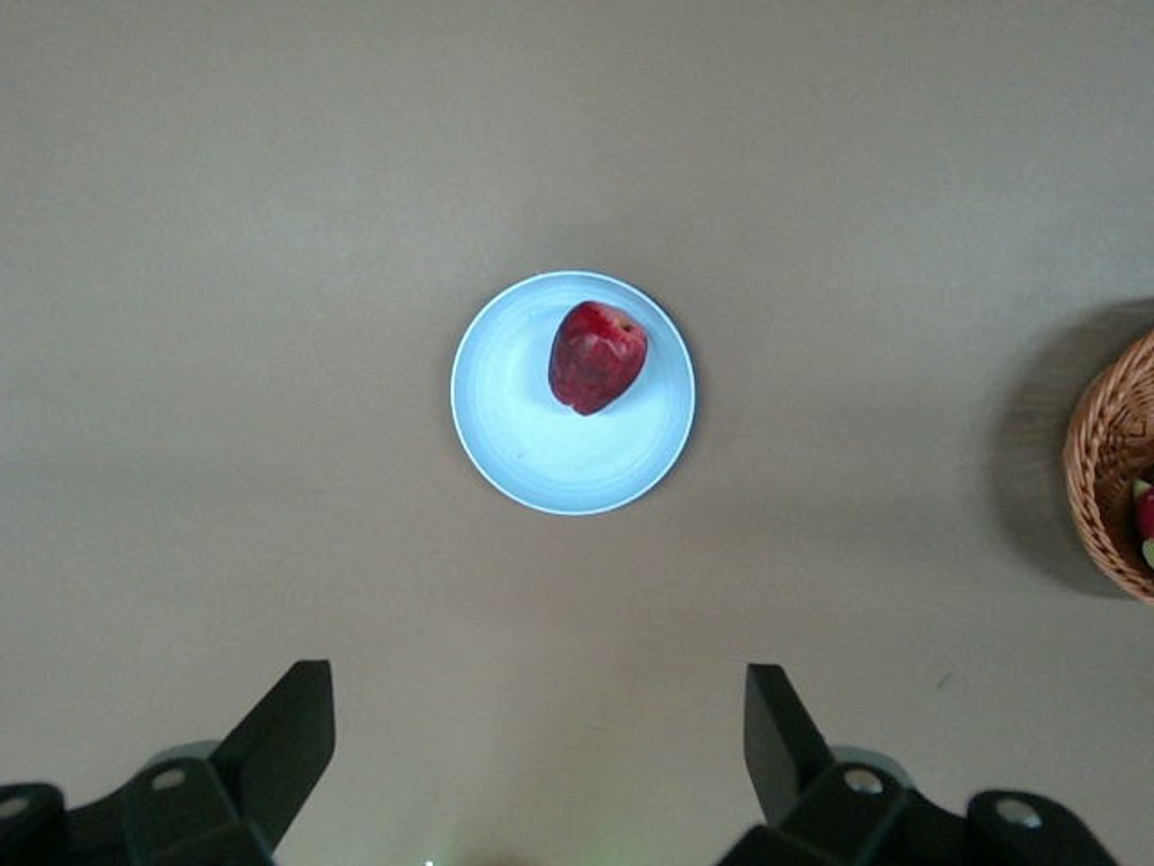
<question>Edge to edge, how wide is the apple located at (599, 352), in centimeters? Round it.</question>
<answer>roughly 7 cm</answer>
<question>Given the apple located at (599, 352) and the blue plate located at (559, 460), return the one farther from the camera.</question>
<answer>the blue plate</answer>
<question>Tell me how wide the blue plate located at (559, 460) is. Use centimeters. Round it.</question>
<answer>roughly 20 cm</answer>
